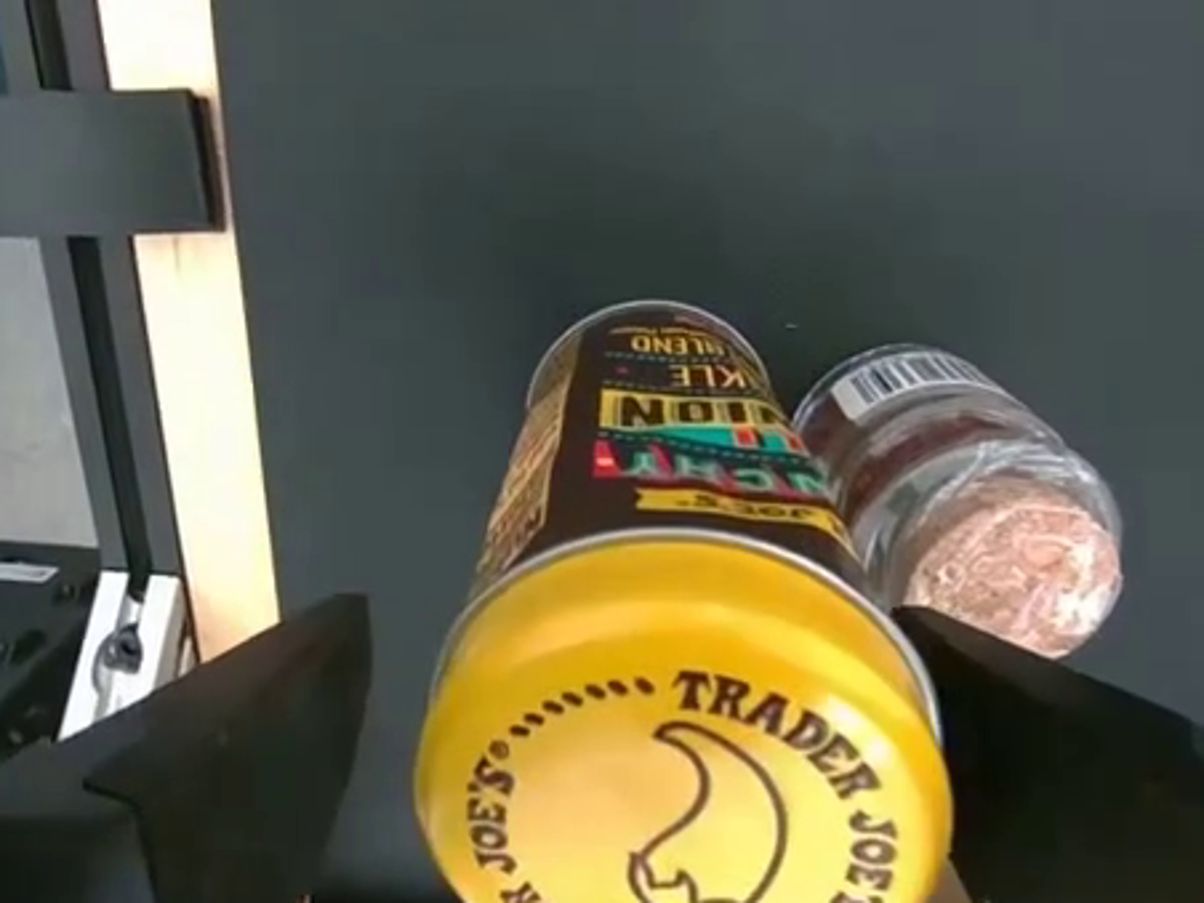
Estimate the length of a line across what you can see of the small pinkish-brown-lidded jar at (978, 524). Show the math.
Actual span ≈ 6.3 cm
Opposite edges: (821, 378), (1094, 632)
Span in the image = sqrt((1094 - 821)^2 + (632 - 378)^2) = 373 px
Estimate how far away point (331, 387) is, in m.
0.177
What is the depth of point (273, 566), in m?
0.195
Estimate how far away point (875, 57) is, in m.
0.147
